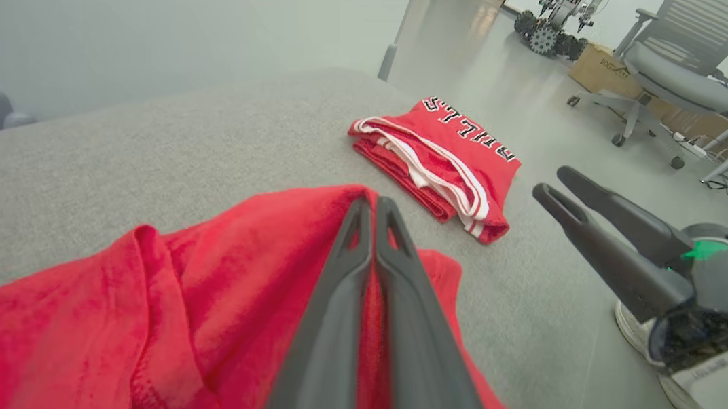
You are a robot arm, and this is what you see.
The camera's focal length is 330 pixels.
The actual distance between the surface at (540, 199) and the surface at (476, 266) is close to 135 mm.
The photo places the surface at (476, 266) at a depth of 302 mm.
The distance between the lens and the surface at (700, 359) is 134 mm.
